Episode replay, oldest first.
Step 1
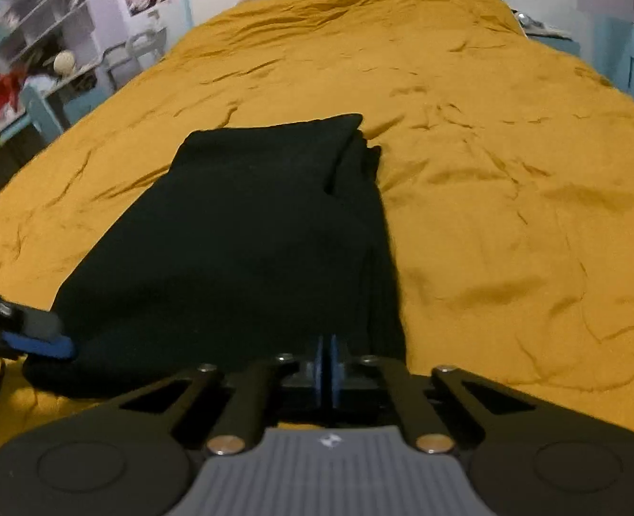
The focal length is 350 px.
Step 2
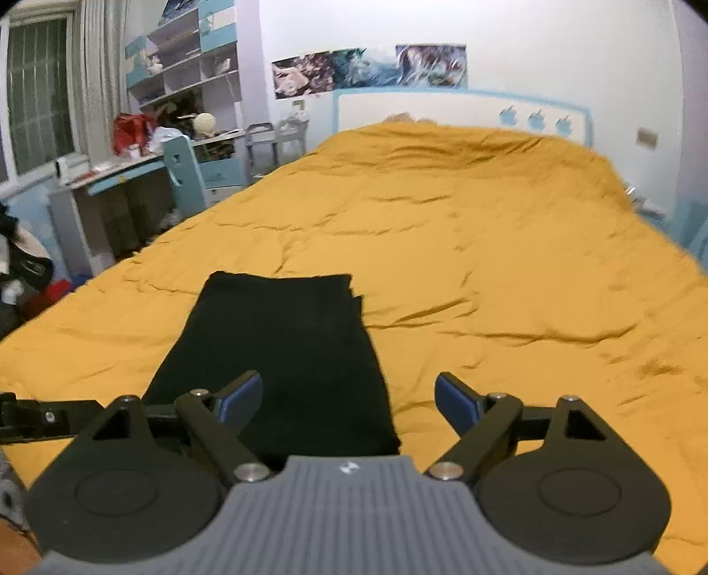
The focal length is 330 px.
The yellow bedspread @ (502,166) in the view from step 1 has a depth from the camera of 0.279m.
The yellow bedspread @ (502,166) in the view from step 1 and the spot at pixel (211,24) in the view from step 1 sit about 1.700m from each other.
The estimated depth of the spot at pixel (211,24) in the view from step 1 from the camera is 1.415m.
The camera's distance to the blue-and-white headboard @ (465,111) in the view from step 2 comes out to 1.606m.
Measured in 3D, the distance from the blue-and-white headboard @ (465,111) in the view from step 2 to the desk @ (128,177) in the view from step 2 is 2.117m.
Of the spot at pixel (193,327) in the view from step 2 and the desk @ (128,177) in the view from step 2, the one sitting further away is the desk @ (128,177) in the view from step 2.
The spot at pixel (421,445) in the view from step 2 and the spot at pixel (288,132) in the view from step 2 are 1.861m apart.
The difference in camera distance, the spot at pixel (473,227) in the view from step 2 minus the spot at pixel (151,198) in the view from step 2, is -1.589m.
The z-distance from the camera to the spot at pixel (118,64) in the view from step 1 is 1.578m.
